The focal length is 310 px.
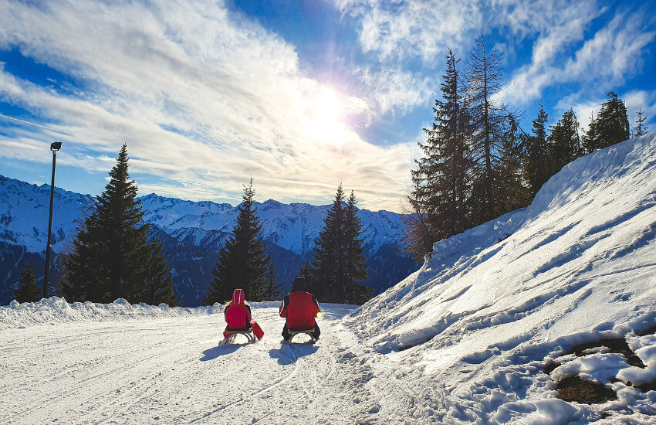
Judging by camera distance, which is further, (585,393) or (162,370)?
(162,370)

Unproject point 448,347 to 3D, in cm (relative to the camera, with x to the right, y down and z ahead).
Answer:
(177, 199, 460)

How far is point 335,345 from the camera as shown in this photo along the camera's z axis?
734cm

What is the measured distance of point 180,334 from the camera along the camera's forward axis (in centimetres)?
821

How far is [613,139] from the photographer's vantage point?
26328 millimetres

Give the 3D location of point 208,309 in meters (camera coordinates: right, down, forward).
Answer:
(-5.64, 4.58, 14.72)

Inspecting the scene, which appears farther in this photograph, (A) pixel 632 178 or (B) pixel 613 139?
(B) pixel 613 139

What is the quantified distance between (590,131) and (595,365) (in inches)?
1791

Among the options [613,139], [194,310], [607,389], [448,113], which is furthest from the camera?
[613,139]

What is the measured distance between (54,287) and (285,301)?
116ft

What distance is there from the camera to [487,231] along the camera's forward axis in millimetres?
12703

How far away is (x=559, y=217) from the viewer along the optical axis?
826cm

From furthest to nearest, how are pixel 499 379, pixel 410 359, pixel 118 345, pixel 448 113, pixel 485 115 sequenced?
pixel 448 113
pixel 485 115
pixel 118 345
pixel 410 359
pixel 499 379

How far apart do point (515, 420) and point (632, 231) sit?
12.5ft

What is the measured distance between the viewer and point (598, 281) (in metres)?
3.82

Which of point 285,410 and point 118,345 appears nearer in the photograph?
point 285,410

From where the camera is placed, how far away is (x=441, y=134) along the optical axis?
22219 mm

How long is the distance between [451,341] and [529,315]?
46.0 inches

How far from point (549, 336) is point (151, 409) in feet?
15.1

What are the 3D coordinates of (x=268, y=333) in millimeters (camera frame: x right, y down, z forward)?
(-1765, 3611, 9297)

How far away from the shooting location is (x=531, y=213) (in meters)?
11.4

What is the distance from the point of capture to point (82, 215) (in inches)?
1077

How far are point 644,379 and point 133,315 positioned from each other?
13.2 m
